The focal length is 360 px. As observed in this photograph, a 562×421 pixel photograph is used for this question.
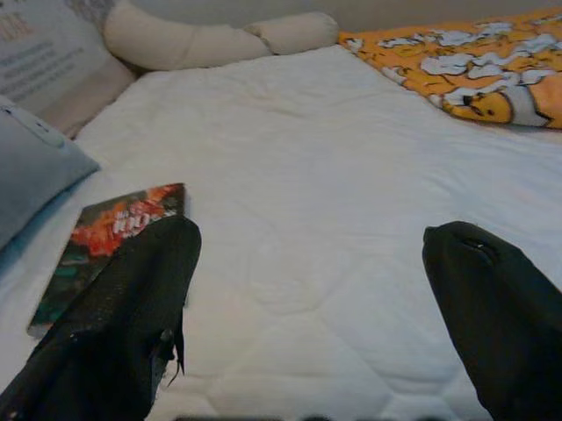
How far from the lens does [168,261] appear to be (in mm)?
79

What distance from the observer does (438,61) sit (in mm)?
878

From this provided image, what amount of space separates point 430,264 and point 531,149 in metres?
0.523

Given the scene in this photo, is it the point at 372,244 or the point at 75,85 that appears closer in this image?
the point at 372,244

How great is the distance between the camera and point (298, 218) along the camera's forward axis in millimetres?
434

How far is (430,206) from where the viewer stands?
1.399 ft

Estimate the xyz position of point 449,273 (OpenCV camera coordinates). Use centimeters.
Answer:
(4.0, 1.5, 8.7)

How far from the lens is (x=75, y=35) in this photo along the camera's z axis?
0.933 metres

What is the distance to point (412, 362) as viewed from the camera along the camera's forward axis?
291 mm

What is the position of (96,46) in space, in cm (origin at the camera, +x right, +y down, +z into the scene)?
(-52.9, -46.8, 101.2)

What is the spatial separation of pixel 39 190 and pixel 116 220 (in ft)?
0.407

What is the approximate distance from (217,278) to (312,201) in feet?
0.539

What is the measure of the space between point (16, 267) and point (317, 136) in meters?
0.465

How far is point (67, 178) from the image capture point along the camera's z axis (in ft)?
1.755

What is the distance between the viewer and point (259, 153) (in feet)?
1.951

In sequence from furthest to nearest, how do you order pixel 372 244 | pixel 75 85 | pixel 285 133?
pixel 75 85
pixel 285 133
pixel 372 244

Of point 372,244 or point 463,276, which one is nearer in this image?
point 463,276

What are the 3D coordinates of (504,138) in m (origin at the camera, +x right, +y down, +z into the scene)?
(0.334, -0.112, 0.540)

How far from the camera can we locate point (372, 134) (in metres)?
0.605

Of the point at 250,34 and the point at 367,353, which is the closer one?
the point at 367,353

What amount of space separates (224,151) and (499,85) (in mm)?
528

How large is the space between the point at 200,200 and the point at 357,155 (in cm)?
24.4

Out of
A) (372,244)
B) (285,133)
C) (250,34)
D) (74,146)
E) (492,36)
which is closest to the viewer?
(372,244)
